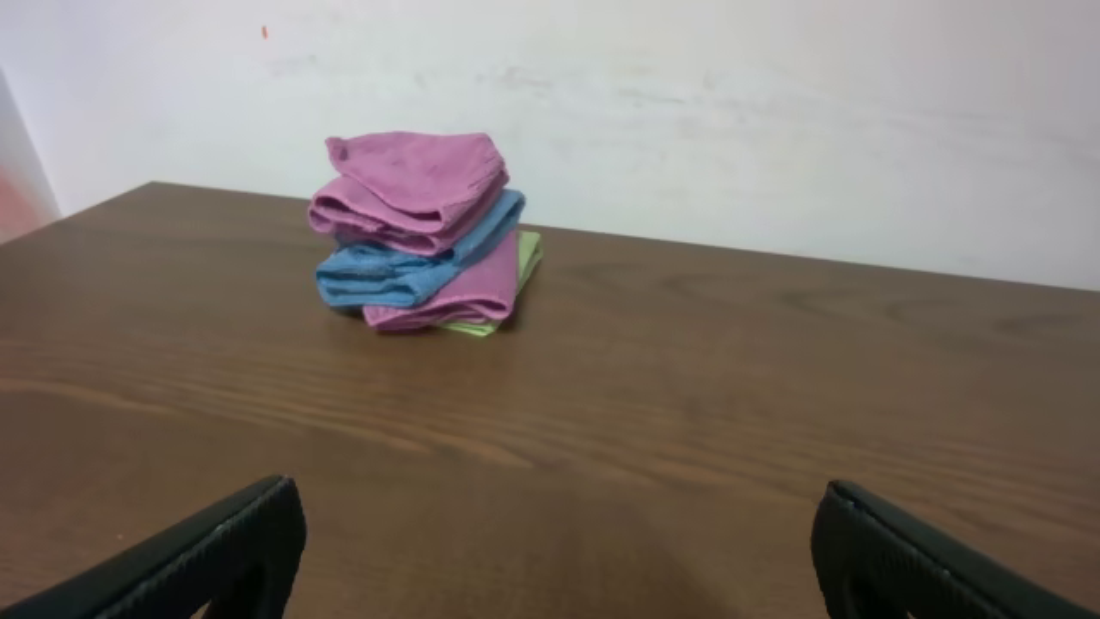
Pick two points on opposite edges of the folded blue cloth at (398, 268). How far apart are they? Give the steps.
Physical span ~ 15.9 cm
Endpoints: (322, 295), (512, 230)
Apparent span = sqrt((512 - 322)**2 + (295 - 230)**2) = 201 px
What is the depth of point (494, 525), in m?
0.29
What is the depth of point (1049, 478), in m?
0.34
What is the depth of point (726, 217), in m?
0.62
